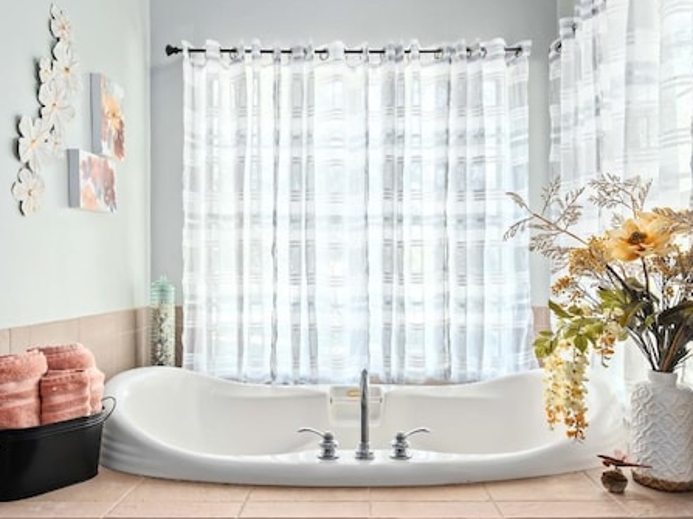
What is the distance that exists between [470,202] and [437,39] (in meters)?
0.79

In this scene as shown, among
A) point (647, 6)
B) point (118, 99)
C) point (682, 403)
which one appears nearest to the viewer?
point (682, 403)

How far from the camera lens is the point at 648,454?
5.40 ft

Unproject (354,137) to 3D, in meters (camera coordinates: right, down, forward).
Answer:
(0.04, -0.55, 2.84)

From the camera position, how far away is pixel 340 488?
1657mm

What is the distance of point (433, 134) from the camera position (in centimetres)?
283

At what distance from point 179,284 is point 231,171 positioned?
0.59 meters

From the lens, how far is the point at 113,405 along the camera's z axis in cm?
198

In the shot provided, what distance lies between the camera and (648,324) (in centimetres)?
163

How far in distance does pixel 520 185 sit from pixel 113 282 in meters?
1.80

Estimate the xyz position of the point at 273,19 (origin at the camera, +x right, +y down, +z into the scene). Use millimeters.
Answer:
(-338, -1117, 2952)

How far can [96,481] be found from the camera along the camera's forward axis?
1740 millimetres

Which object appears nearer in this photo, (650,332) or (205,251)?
(650,332)

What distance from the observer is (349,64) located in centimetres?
285

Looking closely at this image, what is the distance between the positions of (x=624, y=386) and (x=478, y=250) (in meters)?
0.85

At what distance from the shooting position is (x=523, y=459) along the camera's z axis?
1729mm

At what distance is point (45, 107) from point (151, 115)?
3.13ft

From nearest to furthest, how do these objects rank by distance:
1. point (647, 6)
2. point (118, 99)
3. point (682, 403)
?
point (682, 403), point (647, 6), point (118, 99)

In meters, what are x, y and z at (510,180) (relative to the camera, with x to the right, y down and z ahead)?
(0.74, -0.35, 2.82)

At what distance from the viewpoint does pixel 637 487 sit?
165cm

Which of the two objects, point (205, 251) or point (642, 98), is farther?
point (205, 251)

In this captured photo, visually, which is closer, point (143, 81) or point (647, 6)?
point (647, 6)

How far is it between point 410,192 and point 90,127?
52.5 inches
